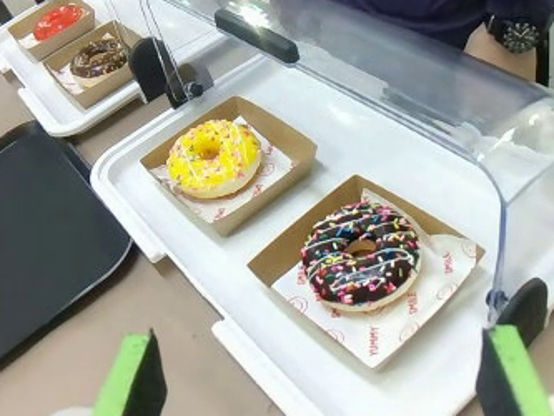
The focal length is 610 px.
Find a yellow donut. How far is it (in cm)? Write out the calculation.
Position in the image: (213, 162)
Edges: (171, 179), (258, 141)
Size in the image = √((258 - 171)² + (179 - 141)²) = 95 px
Real size ≈ 9.0 cm
Distance from the camera = focal length · real size / size in the image = 610 · 9.0 / 95 = 57.8 cm
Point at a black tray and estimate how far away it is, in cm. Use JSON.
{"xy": [9, 243], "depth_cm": 62.2}
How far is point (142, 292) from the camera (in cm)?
54.1
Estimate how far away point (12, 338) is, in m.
0.524
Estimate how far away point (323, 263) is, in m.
0.463
